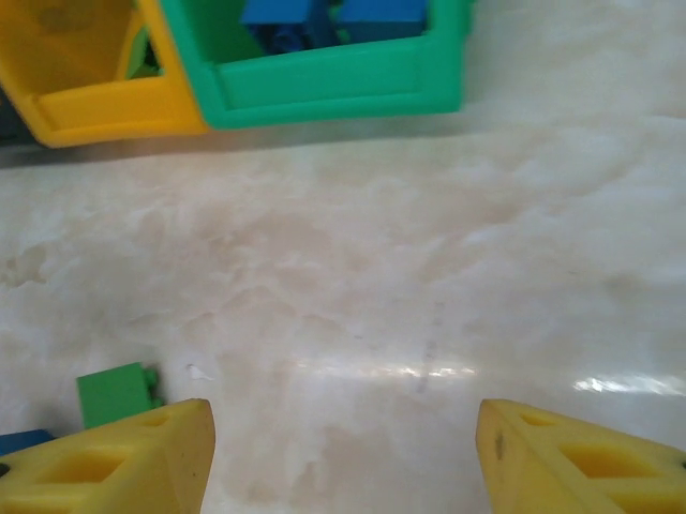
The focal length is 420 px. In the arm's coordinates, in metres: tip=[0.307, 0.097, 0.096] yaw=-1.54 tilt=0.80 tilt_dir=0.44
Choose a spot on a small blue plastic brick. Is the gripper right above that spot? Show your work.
Small blue plastic brick: pixel (284, 26)
Where the gripper would land: (424, 400)
Error right in the image ≈ -0.042 m
Error up in the image ≈ 0.156 m
Image right, in the arm's axes = (cos(yaw), sin(yaw)) = (cos(-1.54), sin(-1.54)) = (0.031, -1.000)
Image up, in the arm's axes = (-sin(yaw), cos(yaw)) = (1.000, 0.031)
Move = error right × image right + error up × image up = -0.042 × (0.031, -1.000) + 0.156 × (1.000, 0.031) = (0.155, 0.047) m
New position = tip + move = (0.307, 0.097) + (0.155, 0.047) = (0.462, 0.144) m
Distance to move = √(0.155² + 0.047²) = 0.162 m
Lined up (within 0.02 m)? 0.162 ≥ 0.02, so no
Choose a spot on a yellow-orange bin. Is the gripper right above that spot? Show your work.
Yellow-orange bin: pixel (65, 48)
Where the gripper would land: (424, 400)
Error right in the image ≈ -0.195 m
Error up in the image ≈ 0.198 m
Image right, in the arm's axes = (cos(yaw), sin(yaw)) = (cos(-1.54), sin(-1.54)) = (0.031, -1.000)
Image up, in the arm's axes = (-sin(yaw), cos(yaw)) = (1.000, 0.031)
Move = error right × image right + error up × image up = -0.195 × (0.031, -1.000) + 0.198 × (1.000, 0.031) = (0.192, 0.201) m
New position = tip + move = (0.307, 0.097) + (0.192, 0.201) = (0.499, 0.298) m
Distance to move = √(0.192² + 0.201²) = 0.278 m
Lined up (within 0.02 m)? 0.278 ≥ 0.02, so no
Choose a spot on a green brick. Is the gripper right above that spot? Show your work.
Green brick: pixel (118, 393)
Where the gripper would land: (424, 400)
Error right in the image ≈ -0.144 m
Error up in the image ≈ 0.001 m
Image right, in the arm's axes = (cos(yaw), sin(yaw)) = (cos(-1.54), sin(-1.54)) = (0.031, -1.000)
Image up, in the arm's axes = (-sin(yaw), cos(yaw)) = (1.000, 0.031)
Move = error right × image right + error up × image up = -0.144 × (0.031, -1.000) + 0.001 × (1.000, 0.031) = (-0.003, 0.144) m
New position = tip + move = (0.307, 0.097) + (-0.003, 0.144) = (0.304, 0.241) m
Distance to move = √((-0.003)² + 0.144²) = 0.144 m
Lined up (within 0.02 m)? 0.144 ≥ 0.02, so no
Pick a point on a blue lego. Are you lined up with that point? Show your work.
Blue lego: pixel (32, 436)
Where the gripper would land: (424, 400)
Error right in the image ≈ -0.209 m
Error up in the image ≈ -0.023 m
Image right, in the arm's axes = (cos(yaw), sin(yaw)) = (cos(-1.54), sin(-1.54)) = (0.031, -1.000)
Image up, in the arm's axes = (-sin(yaw), cos(yaw)) = (1.000, 0.031)
Move = error right × image right + error up × image up = -0.209 × (0.031, -1.000) + (-0.023) × (1.000, 0.031) = (-0.029, 0.208) m
New position = tip + move = (0.307, 0.097) + (-0.029, 0.208) = (0.278, 0.305) m
Distance to move = √((-0.029)² + 0.208²) = 0.210 m
Lined up (within 0.02 m)? 0.210 ≥ 0.02, so no
